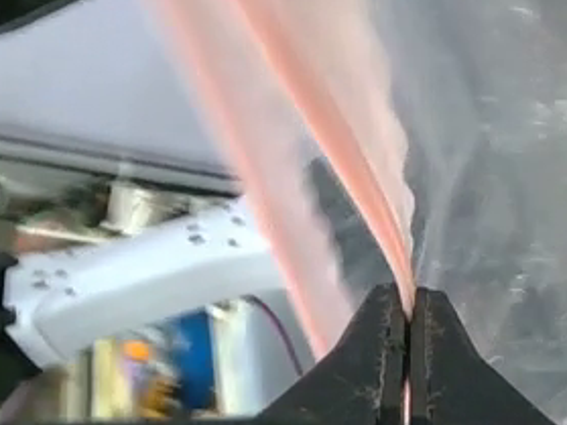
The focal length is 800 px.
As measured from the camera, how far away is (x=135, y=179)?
0.91 meters

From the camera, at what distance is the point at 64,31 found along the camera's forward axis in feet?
2.63

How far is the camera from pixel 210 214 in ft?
1.85

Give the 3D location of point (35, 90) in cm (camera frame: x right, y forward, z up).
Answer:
(-24.3, 84.8, 12.2)

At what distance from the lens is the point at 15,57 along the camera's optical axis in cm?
82.0

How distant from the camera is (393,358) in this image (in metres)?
0.10

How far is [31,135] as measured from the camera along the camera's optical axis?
888 millimetres

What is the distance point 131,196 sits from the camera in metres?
0.90

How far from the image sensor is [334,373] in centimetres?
9.8

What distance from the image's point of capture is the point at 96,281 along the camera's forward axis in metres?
0.55
